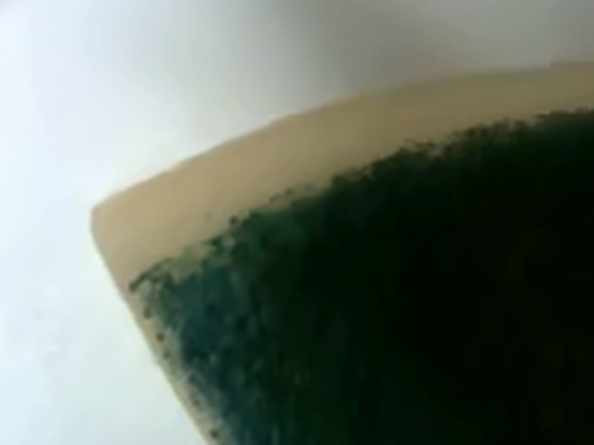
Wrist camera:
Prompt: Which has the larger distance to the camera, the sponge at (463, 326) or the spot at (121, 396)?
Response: the spot at (121, 396)

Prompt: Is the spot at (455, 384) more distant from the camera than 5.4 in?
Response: no

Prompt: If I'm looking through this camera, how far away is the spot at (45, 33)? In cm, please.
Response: about 9 cm

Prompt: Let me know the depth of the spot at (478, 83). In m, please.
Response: about 0.10 m

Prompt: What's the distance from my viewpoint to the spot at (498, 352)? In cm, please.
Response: about 8 cm

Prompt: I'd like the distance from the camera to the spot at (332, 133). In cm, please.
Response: about 9 cm

